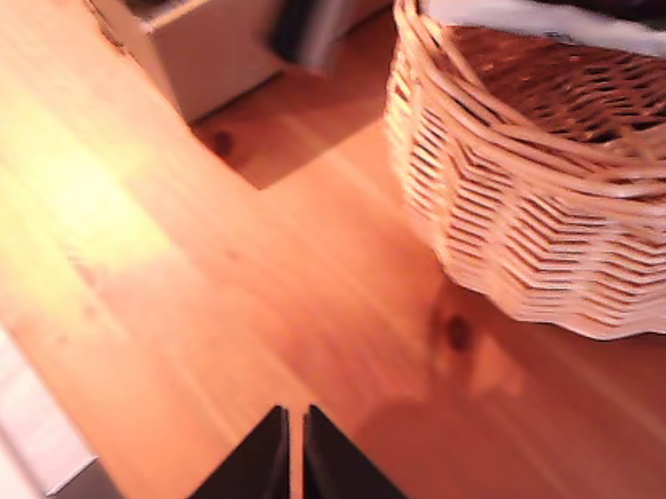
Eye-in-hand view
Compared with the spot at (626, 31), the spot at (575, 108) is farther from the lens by 0.17 m.
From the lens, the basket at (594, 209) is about 0.21 m away.
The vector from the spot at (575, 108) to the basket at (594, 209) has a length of 0.16 m.
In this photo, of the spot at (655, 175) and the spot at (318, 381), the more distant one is the spot at (318, 381).
